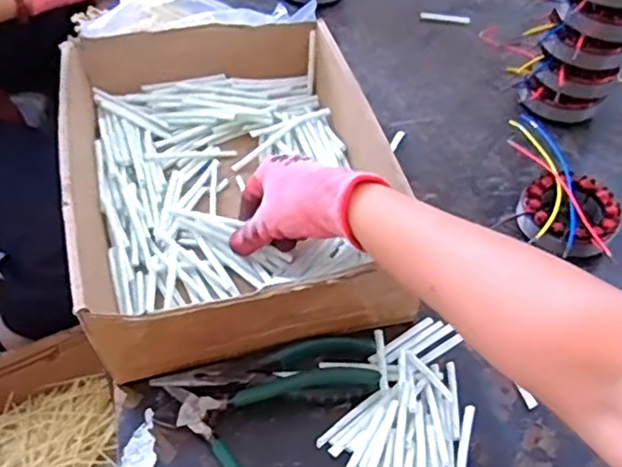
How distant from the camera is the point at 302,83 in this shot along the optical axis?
65.2 centimetres

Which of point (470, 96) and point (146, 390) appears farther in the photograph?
point (470, 96)

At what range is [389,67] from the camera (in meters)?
0.722

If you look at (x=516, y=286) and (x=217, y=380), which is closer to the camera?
(x=516, y=286)

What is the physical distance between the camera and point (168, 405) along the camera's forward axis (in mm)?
431

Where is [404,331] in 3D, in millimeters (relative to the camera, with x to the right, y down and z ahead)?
(76, 79, 484)

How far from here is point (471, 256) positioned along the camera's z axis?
12.81 inches

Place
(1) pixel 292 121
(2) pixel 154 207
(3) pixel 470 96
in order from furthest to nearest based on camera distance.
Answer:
(3) pixel 470 96 > (1) pixel 292 121 > (2) pixel 154 207

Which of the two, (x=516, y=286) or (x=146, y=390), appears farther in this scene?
(x=146, y=390)

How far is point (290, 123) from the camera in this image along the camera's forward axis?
617 mm

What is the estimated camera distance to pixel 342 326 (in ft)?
1.531

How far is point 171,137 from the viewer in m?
0.615

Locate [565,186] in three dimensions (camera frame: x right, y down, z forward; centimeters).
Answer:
(23.0, -4.1, 55.0)

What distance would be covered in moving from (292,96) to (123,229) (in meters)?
0.225

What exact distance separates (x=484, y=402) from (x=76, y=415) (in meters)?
0.551

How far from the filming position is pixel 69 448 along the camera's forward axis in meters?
0.736

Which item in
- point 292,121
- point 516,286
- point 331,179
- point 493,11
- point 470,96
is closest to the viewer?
point 516,286

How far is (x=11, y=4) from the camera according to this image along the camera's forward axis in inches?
28.17

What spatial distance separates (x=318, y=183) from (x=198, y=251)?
0.511ft

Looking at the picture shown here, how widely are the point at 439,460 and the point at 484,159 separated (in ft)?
1.096

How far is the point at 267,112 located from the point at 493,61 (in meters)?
0.301

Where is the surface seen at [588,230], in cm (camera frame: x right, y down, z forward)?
(23.5, -0.2, 51.2)

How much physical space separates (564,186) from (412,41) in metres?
0.301
